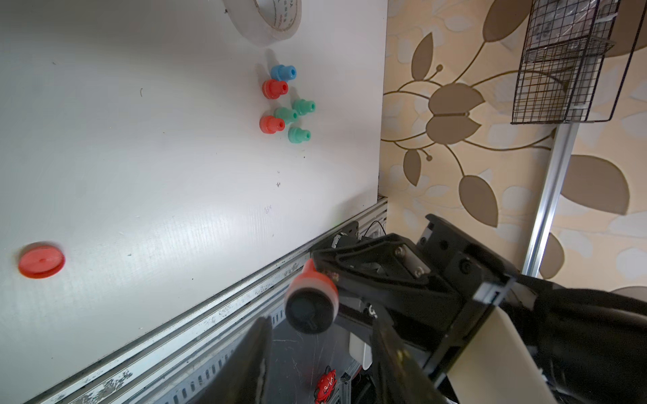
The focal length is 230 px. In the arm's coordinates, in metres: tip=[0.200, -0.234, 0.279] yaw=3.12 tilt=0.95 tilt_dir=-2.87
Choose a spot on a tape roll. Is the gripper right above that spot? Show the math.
Tape roll: at (266, 21)
Where the gripper would land: (288, 309)
Error right in the picture ≈ 0.154 m (measured parallel to the ground, though from here the point appears left of the landing spot)
Error up in the picture ≈ 0.213 m
Picture right, in the arm's axes = (cos(yaw), sin(yaw)) = (cos(3.12), sin(3.12)) = (-1.000, 0.022)
Picture up, in the arm's axes = (-sin(yaw), cos(yaw)) = (-0.022, -1.000)
Move = error right × picture right + error up × picture up = 0.154 × (-1.000, 0.022) + 0.213 × (-0.022, -1.000) = (-0.159, -0.210) m
Goal = tip + move = (0.200, -0.234) + (-0.159, -0.210) = (0.041, -0.444) m
Distance to move = √((-0.159)² + (-0.210)²) = 0.263 m
Lined up (within 0.02 m)? 0.263 ≥ 0.02, so no
